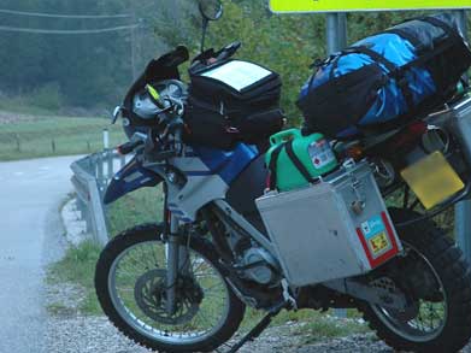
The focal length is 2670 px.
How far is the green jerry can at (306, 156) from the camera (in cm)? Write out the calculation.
Edge pixels: (264, 160), (338, 160)
True span: about 29.3 cm
Span in pixels = 338 - 264 = 74 px
Depth = focal length * true span / span in pixels = 2670 * 29.3 / 74 = 1057.2 cm
